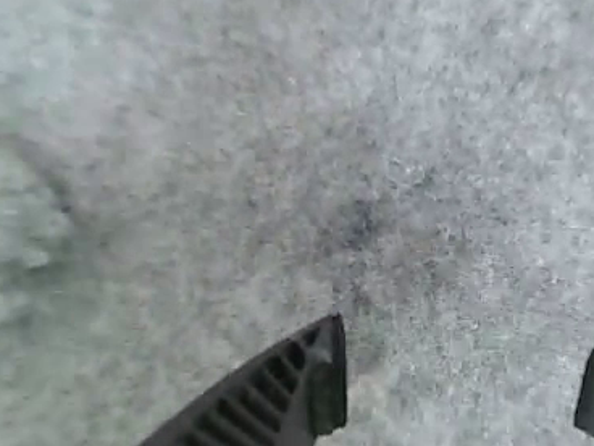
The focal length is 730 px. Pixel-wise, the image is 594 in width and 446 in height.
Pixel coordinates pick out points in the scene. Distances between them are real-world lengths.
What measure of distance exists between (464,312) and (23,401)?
11.5 centimetres

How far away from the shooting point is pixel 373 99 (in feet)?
0.627

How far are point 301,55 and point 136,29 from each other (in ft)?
0.151

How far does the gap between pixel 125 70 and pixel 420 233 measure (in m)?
0.092

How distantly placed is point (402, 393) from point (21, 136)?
123 mm

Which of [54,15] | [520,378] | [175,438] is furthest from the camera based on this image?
[54,15]

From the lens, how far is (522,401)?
0.571ft

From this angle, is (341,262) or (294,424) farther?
(341,262)

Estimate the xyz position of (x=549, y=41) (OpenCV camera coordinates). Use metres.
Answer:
(0.066, -0.048, 0.184)

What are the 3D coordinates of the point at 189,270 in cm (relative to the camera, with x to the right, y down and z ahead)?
(-2.7, 1.2, 19.5)

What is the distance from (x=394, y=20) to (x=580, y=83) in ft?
0.170

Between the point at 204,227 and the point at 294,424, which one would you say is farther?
the point at 204,227

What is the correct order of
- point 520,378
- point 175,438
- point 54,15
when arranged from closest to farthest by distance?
point 175,438 < point 520,378 < point 54,15

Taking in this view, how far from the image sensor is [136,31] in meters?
0.207

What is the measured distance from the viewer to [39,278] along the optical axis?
19.3 cm

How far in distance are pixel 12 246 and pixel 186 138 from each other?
0.163 feet

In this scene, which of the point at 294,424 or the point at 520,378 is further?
the point at 520,378

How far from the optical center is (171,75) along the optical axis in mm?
203

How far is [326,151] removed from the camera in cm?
19.2

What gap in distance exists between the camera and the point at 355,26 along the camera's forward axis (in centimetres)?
19.5

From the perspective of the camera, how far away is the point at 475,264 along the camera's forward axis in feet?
0.591

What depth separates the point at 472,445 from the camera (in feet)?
0.574

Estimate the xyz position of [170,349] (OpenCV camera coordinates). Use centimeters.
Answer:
(-3.2, 3.2, 19.3)
